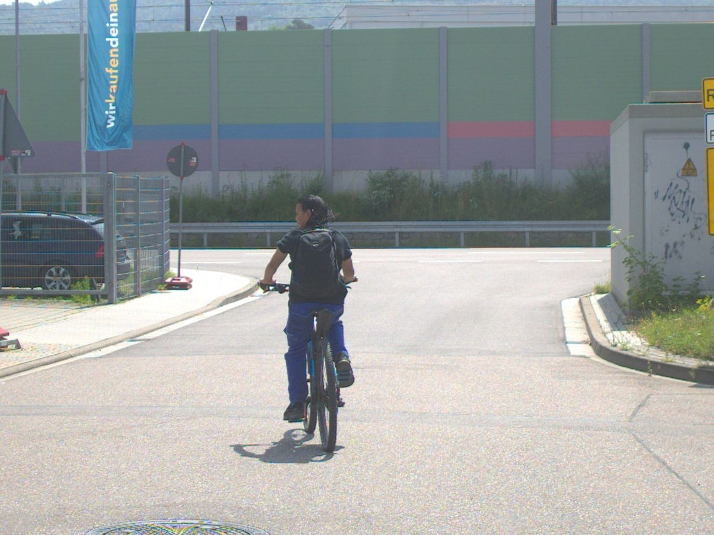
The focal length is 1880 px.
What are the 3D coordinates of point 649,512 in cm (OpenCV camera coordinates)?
(152, 126, 977)

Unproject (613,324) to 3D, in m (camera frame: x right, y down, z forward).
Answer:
(3.39, 0.74, 24.94)

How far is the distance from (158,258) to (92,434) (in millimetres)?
19773

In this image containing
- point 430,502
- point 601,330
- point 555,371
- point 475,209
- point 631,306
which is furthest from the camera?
point 475,209

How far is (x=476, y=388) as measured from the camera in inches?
653

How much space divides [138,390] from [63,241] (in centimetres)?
1523

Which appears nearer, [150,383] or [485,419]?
[485,419]

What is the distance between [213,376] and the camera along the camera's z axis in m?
17.9

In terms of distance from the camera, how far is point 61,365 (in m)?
19.7

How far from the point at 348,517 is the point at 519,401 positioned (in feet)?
20.8

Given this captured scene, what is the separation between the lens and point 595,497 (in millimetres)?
10139

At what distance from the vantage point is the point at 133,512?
9397 mm

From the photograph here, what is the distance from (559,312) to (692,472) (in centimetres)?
1738

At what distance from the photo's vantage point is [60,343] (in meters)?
22.5

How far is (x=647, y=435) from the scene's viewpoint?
1336 cm

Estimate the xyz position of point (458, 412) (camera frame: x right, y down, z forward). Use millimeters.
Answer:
(792, 1120, 14672)

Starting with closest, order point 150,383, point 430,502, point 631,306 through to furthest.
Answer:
point 430,502 → point 150,383 → point 631,306

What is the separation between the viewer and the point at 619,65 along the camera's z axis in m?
60.0

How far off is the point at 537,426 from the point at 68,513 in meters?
5.23

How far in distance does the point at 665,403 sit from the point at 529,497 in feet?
18.8

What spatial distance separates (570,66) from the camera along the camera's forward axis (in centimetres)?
6011

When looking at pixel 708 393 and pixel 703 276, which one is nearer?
pixel 708 393

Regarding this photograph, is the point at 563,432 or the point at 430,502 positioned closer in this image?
the point at 430,502
